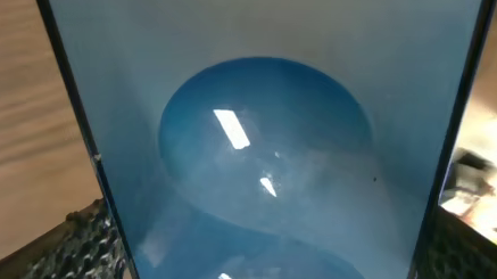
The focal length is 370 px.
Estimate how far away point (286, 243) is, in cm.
8.8
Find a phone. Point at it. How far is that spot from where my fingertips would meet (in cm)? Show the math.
Where the fingertips would meet: at (277, 221), depth ≈ 9.5 cm
Phone: at (266, 11), depth ≈ 6.2 cm
Forward = object depth - fingertip depth = 6.2 - 9.5 = -3.3 cm
Right of the fingertips ≈ -0.2 cm
Down from the fingertips ≈ -4.7 cm
Straight-line distance = √(forward² + right² + down²) = √((-3.3)² + (-0.2)² + (-4.7)²) = 5.7 cm
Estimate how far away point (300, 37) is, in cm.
6.4
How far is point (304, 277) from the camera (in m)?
0.093
